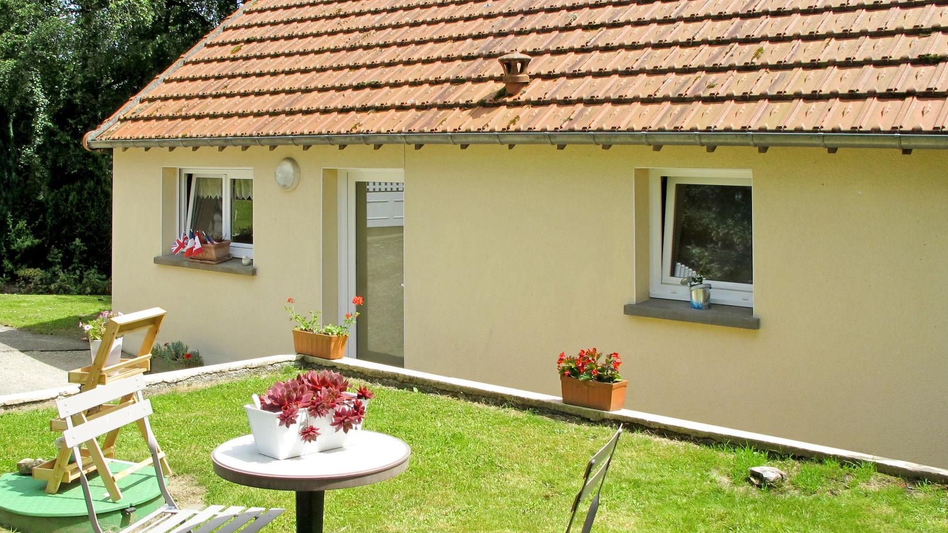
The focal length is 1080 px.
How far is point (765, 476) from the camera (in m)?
6.828
